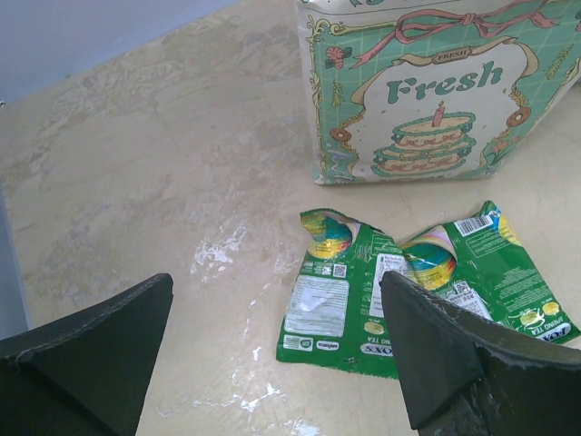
fingertip-to-green packet at (x=473, y=261) lateral offset = Right by 18.6cm.
the green packet at (x=473, y=261) forward offset from the jaw tips along the gripper's pointing direction = 12.3cm.
